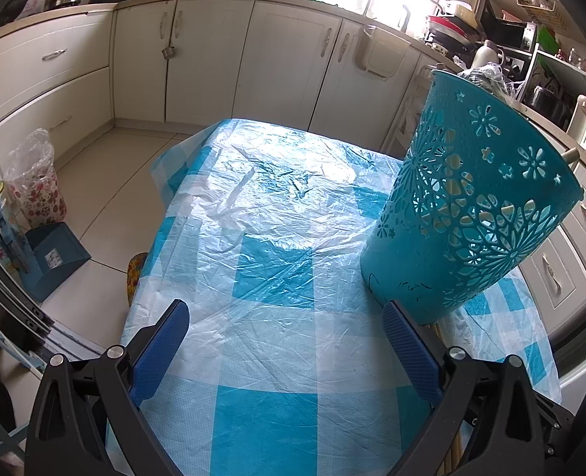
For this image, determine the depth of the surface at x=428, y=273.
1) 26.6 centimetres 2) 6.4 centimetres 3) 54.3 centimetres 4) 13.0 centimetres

4

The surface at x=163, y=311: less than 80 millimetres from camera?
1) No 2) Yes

1

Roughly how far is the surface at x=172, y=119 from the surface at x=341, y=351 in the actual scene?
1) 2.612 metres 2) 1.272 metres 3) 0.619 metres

2

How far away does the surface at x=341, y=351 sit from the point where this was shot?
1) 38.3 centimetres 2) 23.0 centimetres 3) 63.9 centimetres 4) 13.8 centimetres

4

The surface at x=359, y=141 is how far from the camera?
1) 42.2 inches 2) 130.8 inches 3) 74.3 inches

1

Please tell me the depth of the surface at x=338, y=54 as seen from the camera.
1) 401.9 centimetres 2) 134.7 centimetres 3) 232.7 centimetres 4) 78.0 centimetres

4

